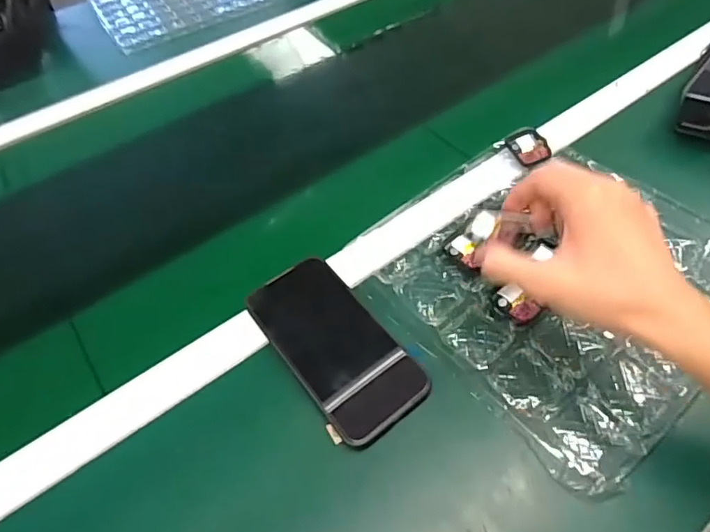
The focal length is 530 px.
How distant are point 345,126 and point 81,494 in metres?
0.788

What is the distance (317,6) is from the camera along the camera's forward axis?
83.1 centimetres

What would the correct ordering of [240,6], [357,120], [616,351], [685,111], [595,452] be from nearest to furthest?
[595,452] → [616,351] → [685,111] → [240,6] → [357,120]

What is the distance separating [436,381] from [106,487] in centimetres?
24.3

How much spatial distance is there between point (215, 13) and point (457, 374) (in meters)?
0.677

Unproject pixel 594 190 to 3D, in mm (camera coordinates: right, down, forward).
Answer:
(156, -49, 325)

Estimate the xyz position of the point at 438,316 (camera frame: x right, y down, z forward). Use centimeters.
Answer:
(7.2, 4.2, 44.1)

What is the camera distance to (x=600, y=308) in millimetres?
321

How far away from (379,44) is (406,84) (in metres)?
0.093

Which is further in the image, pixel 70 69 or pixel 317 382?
pixel 70 69

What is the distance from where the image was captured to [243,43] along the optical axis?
821mm

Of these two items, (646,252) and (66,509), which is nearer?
(646,252)

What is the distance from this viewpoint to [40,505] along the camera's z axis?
38.7 centimetres

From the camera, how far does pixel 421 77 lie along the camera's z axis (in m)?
1.011

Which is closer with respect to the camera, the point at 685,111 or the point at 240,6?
the point at 685,111

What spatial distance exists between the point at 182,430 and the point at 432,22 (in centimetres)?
85.0

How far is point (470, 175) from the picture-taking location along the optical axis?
53.3 centimetres

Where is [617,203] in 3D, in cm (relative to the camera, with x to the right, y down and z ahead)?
(17.2, -4.1, 32.8)

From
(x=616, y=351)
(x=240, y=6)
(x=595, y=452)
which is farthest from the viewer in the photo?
(x=240, y=6)

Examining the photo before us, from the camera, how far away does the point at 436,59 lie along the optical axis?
1002 millimetres

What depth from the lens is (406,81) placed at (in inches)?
39.46

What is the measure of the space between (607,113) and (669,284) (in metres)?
0.357

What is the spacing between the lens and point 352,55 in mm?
952
